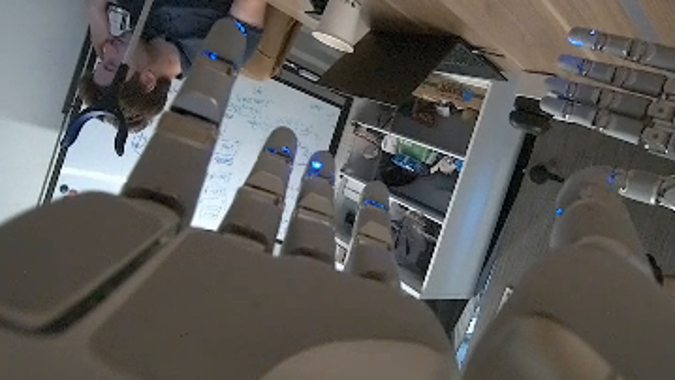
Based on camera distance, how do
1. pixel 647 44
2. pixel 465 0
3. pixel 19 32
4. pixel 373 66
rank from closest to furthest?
pixel 647 44 < pixel 465 0 < pixel 373 66 < pixel 19 32

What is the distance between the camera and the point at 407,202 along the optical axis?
6.888ft

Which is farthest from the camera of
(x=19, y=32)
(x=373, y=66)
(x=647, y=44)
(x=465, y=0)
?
(x=19, y=32)

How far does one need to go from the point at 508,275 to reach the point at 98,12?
6.241ft

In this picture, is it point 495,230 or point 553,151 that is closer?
point 553,151

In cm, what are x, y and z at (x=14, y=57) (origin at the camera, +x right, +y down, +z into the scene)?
(-123.2, -48.3, 176.4)

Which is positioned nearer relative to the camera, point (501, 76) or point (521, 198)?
point (501, 76)

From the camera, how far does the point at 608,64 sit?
343mm

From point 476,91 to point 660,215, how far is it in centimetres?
85.9

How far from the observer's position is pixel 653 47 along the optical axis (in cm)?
31.4

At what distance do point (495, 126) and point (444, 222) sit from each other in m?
0.464

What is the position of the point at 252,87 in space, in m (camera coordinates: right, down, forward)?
(-0.384, -0.452, 2.006)

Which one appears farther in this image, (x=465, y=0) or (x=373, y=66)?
(x=373, y=66)

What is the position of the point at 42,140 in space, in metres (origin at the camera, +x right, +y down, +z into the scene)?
(-1.197, -0.200, 1.886)

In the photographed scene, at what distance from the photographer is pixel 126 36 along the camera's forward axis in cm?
137.8

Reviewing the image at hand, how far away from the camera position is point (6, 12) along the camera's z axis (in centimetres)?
171.5

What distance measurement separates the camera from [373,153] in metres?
2.486

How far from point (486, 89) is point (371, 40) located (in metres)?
0.956

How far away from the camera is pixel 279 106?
2113mm

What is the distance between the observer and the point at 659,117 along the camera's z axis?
31.8 cm

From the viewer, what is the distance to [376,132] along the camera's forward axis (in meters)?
2.350

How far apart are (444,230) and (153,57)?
4.179ft

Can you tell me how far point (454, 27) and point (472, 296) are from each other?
1.627m
